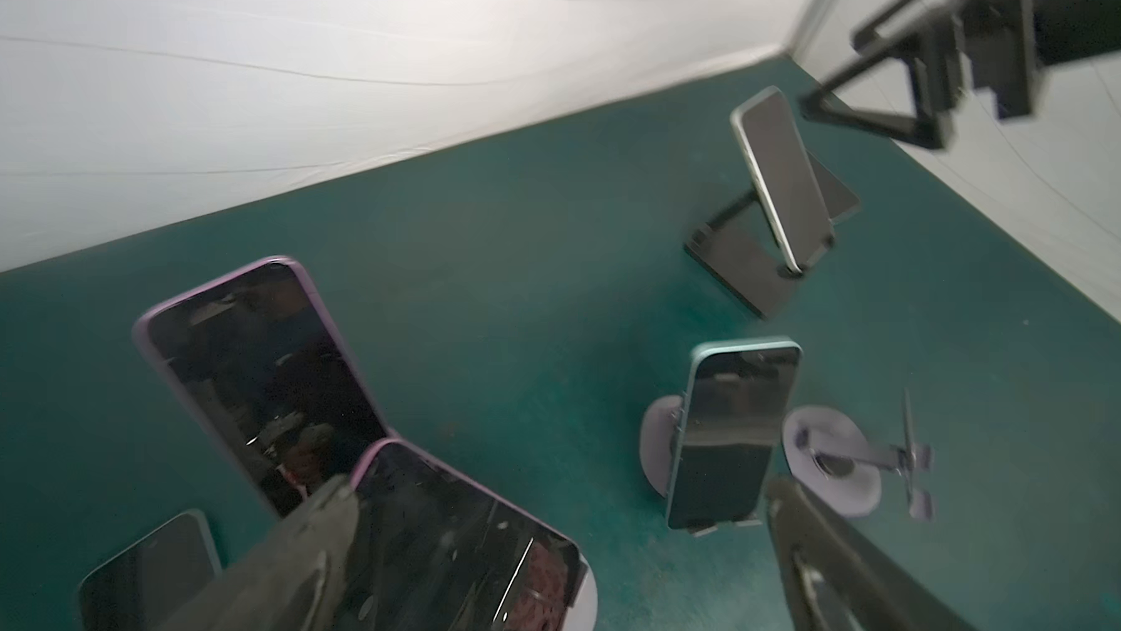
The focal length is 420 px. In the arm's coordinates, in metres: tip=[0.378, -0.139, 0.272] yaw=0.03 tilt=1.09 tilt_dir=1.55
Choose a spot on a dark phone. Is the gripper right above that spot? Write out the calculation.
Dark phone: pixel (144, 583)
Where the gripper would land: (524, 553)
Offset right in the image ≈ -0.244 m
Offset up in the image ≈ -0.010 m
Image right, in the arm's axes = (cos(yaw), sin(yaw)) = (cos(0.03), sin(0.03)) = (1.000, 0.030)
Image up, in the arm's axes = (-sin(yaw), cos(yaw)) = (-0.030, 1.000)
Move = offset right × image right + offset up × image up = -0.244 × (1.000, 0.030) + (-0.010) × (-0.030, 1.000) = (-0.244, -0.017) m
Target = tip + move = (0.378, -0.139) + (-0.244, -0.017) = (0.134, -0.156) m
Length of the move = √((-0.244)² + (-0.017)²) = 0.245 m
Lined up (within 0.02 m)? 0.245 ≥ 0.02, so no
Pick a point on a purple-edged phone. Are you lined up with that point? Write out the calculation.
Purple-edged phone: pixel (244, 343)
Where the gripper would land: (524, 553)
Offset right in the image ≈ -0.153 m
Offset up in the image ≈ 0.085 m
Image right, in the arm's axes = (cos(yaw), sin(yaw)) = (cos(0.03), sin(0.03)) = (1.000, 0.030)
Image up, in the arm's axes = (-sin(yaw), cos(yaw)) = (-0.030, 1.000)
Move = offset right × image right + offset up × image up = -0.153 × (1.000, 0.030) + 0.085 × (-0.030, 1.000) = (-0.156, 0.080) m
Target = tip + move = (0.378, -0.139) + (-0.156, 0.080) = (0.222, -0.059) m
Length of the move = √((-0.156)² + 0.080²) = 0.175 m
Lined up (within 0.02 m)? 0.175 ≥ 0.02, so no
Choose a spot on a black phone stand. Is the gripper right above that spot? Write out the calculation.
Black phone stand: pixel (728, 252)
Where the gripper would land: (524, 553)
Offset right in the image ≈ 0.222 m
Offset up in the image ≈ 0.270 m
Image right, in the arm's axes = (cos(yaw), sin(yaw)) = (cos(0.03), sin(0.03)) = (1.000, 0.030)
Image up, in the arm's axes = (-sin(yaw), cos(yaw)) = (-0.030, 1.000)
Move = offset right × image right + offset up × image up = 0.222 × (1.000, 0.030) + 0.270 × (-0.030, 1.000) = (0.214, 0.277) m
Target = tip + move = (0.378, -0.139) + (0.214, 0.277) = (0.592, 0.138) m
Length of the move = √(0.214² + 0.277²) = 0.350 m
Lined up (within 0.02 m)? 0.350 ≥ 0.02, so no
